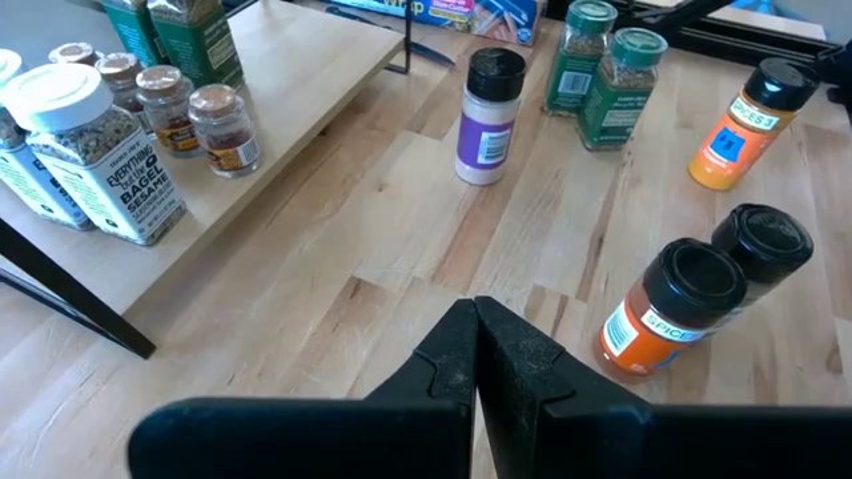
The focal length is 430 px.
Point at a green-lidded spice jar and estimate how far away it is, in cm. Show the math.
Pixel: (626, 75)
Opposite edges: (594, 77), (645, 102)
Span in pixels = sqrt((645 - 594)^2 + (102 - 77)^2) = 57 px
True span: about 5.2 cm
Depth = focal length * true span / span in pixels = 430 * 5.2 / 57 = 39.2 cm
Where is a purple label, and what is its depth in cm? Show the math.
Pixel: (483, 139)
Opposite edges: (459, 138), (509, 146)
Span in pixels = sqrt((509 - 459)^2 + (146 - 138)^2) = 51 px
True span: about 4.4 cm
Depth = focal length * true span / span in pixels = 430 * 4.4 / 51 = 37.1 cm
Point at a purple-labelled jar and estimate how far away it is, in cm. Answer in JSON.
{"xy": [498, 65], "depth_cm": 32.8}
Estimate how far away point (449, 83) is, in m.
0.511
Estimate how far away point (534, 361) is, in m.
0.070
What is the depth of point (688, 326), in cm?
22.9
